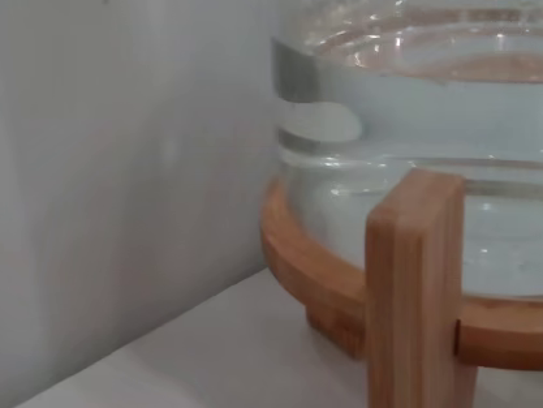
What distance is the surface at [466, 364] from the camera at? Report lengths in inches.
About 8.3 inches.
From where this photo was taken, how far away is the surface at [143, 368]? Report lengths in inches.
About 14.3 inches.
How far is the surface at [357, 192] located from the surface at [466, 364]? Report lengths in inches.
About 2.4 inches.
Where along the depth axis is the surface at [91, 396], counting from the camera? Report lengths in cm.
About 34.7 centimetres.
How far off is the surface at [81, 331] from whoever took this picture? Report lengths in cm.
About 37.6 centimetres.
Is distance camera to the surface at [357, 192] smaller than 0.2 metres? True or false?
False.
